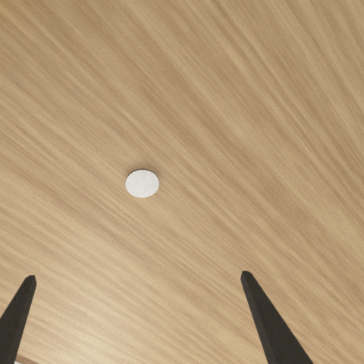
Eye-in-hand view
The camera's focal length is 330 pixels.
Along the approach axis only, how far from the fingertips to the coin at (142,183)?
Roughly 0.102 m.
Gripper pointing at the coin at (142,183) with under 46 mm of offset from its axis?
Yes.
